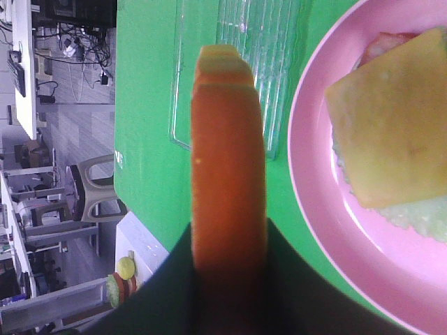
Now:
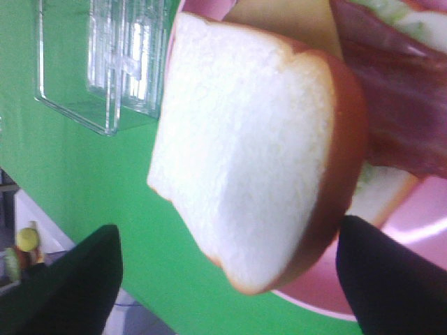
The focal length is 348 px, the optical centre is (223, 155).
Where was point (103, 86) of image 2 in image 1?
hidden
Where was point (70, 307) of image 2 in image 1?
on the gripper
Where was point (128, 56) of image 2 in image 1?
hidden
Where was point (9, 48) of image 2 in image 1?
[137, 99]
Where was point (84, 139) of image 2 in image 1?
hidden
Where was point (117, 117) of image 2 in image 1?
hidden
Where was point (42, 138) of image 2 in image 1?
[161, 173]
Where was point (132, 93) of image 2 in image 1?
hidden
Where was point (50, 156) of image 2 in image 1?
[168, 189]
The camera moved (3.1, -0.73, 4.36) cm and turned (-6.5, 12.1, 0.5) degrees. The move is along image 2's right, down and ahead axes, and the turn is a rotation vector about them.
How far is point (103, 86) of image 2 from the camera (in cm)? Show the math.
In image 1: hidden, so can't triangulate
Depth ≈ 34.2 cm
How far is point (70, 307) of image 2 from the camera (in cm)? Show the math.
In image 1: it moves with the camera, so can't triangulate
Depth ≈ 8.4 cm
